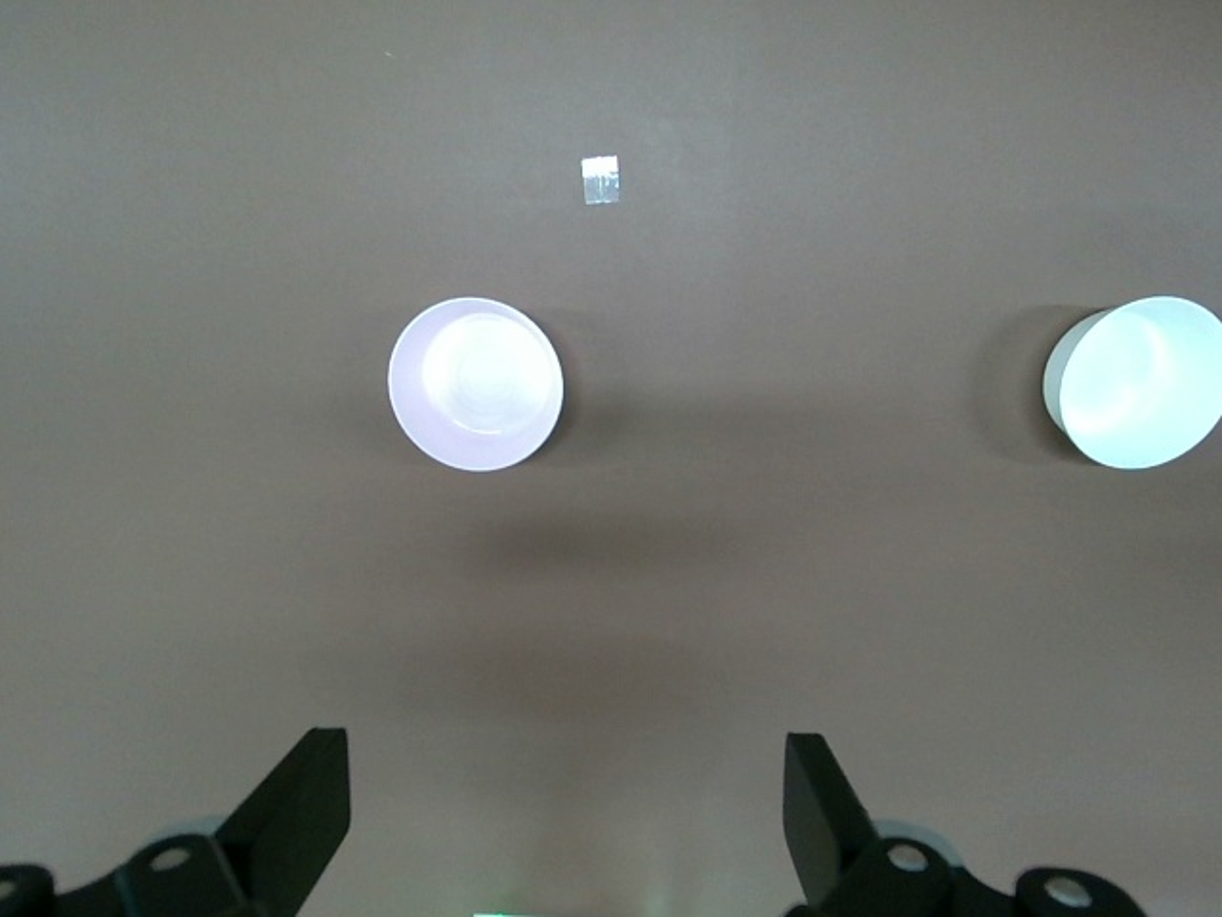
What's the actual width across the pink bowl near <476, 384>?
12.4 centimeters
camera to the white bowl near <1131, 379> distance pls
53.4 centimeters
